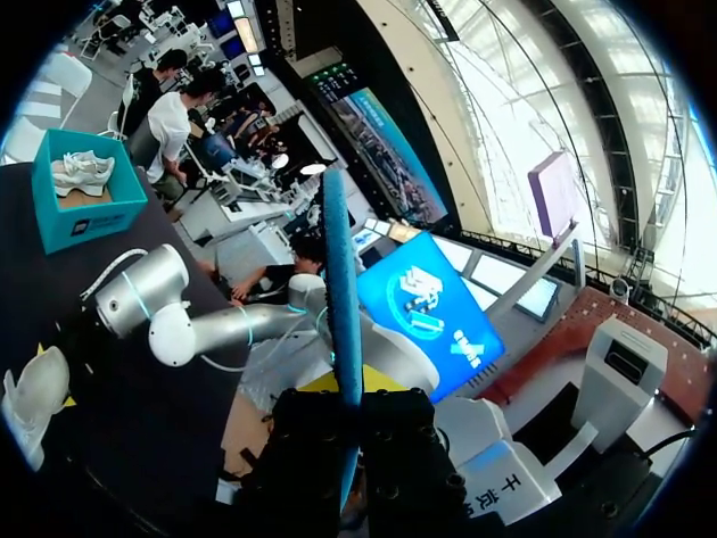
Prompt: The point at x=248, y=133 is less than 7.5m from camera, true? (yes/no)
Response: yes

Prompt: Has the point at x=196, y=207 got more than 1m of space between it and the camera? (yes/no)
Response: yes

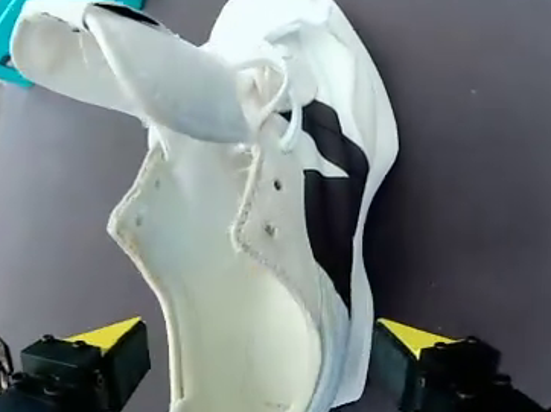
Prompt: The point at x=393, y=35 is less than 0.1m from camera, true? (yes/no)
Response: no

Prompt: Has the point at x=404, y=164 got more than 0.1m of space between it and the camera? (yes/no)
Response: yes

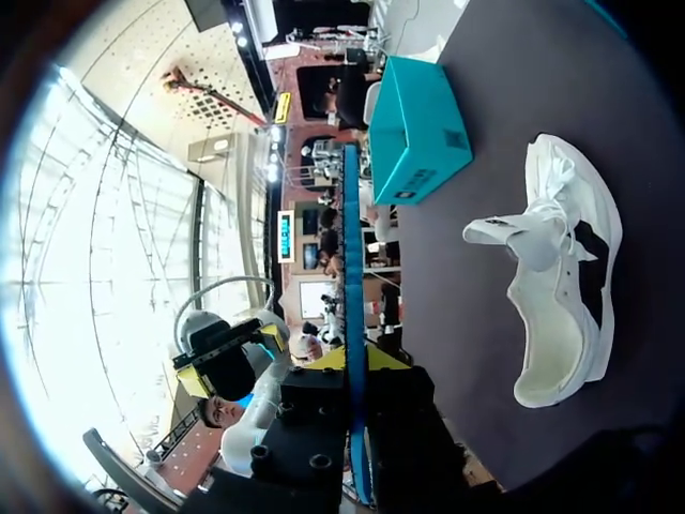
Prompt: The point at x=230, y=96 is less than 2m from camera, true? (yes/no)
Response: no

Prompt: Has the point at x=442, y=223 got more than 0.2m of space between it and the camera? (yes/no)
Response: yes

